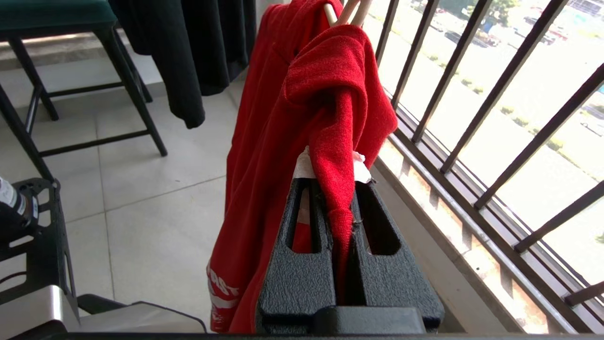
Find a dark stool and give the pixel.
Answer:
(94, 89)

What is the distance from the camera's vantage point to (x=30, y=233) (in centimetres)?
53.7
